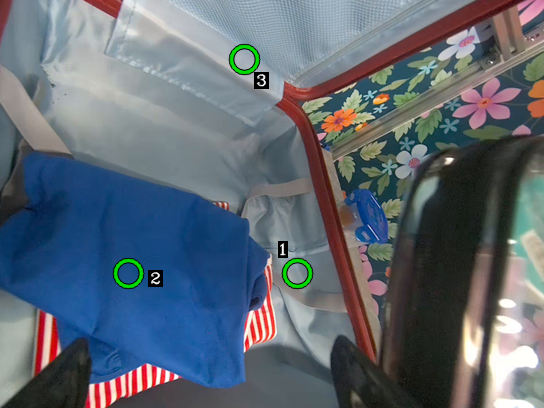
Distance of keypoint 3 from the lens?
~36.5cm
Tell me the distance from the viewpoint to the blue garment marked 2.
~20.7cm
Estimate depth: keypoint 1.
~42.8cm
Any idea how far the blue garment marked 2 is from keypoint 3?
~30.1cm
